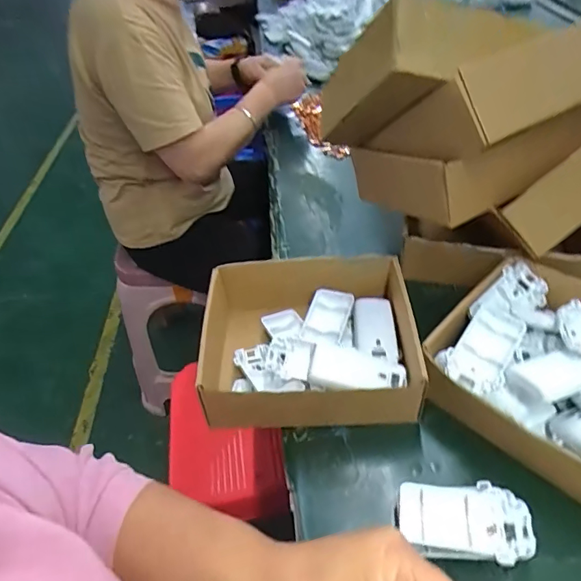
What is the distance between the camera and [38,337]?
1.63m

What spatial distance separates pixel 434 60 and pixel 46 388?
1509 millimetres

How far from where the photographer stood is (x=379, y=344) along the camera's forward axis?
498mm

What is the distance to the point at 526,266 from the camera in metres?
0.51

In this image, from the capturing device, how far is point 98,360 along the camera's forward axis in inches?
61.58

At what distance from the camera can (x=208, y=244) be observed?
118.2cm

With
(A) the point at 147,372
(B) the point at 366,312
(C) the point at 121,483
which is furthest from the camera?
(A) the point at 147,372

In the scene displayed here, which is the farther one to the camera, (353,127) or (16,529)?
(353,127)

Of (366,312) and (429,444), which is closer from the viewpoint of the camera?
(429,444)

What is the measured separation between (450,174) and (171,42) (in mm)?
621

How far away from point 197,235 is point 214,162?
1.003ft

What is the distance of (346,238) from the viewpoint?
684mm

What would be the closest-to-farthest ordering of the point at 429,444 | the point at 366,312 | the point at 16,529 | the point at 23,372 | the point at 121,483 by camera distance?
the point at 16,529, the point at 121,483, the point at 429,444, the point at 366,312, the point at 23,372

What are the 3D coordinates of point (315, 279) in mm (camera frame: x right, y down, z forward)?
(29, -12, 555)

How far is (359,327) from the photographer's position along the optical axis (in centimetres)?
52.5

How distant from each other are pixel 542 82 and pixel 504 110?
0.174 feet

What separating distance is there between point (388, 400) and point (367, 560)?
198 millimetres

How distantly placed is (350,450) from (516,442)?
0.14 metres

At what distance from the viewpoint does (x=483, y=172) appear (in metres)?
0.50

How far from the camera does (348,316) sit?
21.34 inches

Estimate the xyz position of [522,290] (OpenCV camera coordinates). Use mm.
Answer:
(250, 0, 519)

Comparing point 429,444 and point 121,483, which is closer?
point 121,483

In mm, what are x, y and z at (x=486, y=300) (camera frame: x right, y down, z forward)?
(196, 10, 483)
